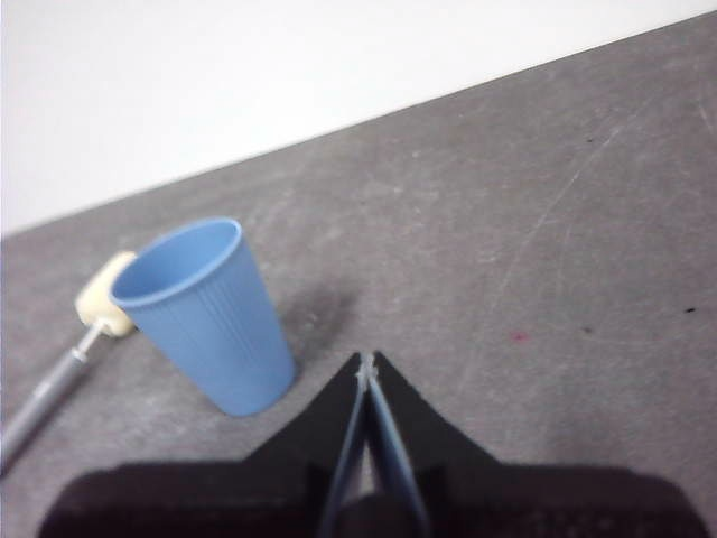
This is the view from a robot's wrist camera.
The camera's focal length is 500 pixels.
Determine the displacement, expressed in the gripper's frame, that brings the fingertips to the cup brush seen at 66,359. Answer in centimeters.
left by 24.9, then down by 15.1, then forward by 25.1
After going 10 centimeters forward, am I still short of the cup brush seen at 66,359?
Yes
